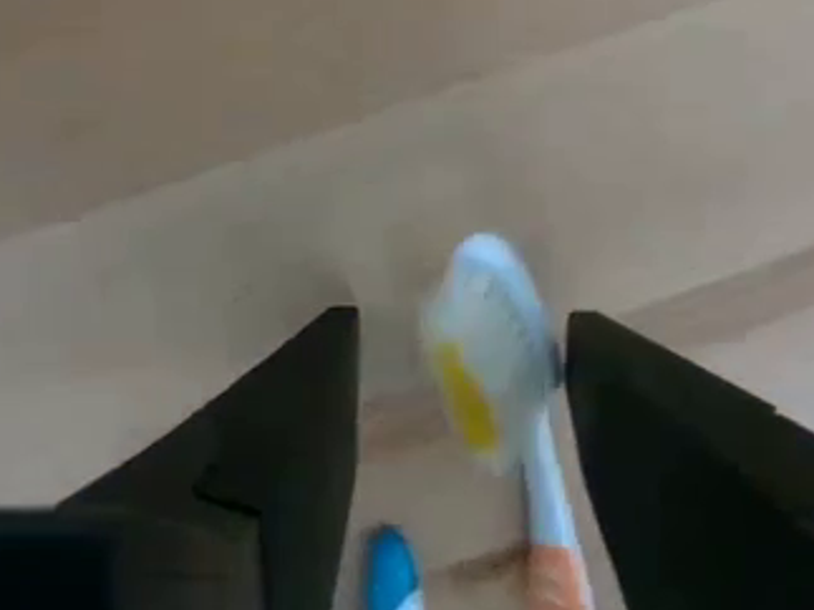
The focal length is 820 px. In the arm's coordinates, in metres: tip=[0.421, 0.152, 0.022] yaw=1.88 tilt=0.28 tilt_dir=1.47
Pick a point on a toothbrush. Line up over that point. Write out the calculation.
Toothbrush: at (487, 321)
Spot straight below the gripper: (465, 341)
Gap right in the image ≈ 0.004 m
Gap up in the image ≈ 0.002 m
Image right, in the arm's axes = (cos(yaw), sin(yaw)) = (cos(1.88), sin(1.88)) = (-0.304, 0.953)
Image up, in the arm's axes = (-sin(yaw), cos(yaw)) = (-0.953, -0.304)
Move = gap right × image right + gap up × image up = 0.004 × (-0.304, 0.953) + 0.002 × (-0.953, -0.304) = (-0.003, 0.003) m
New position = tip + move = (0.421, 0.152) + (-0.003, 0.003) = (0.418, 0.155) m
Length of the move = √((-0.003)² + 0.003²) = 0.004 m
Lined up already (within 0.02 m)? 0.004 < 0.02, so yes
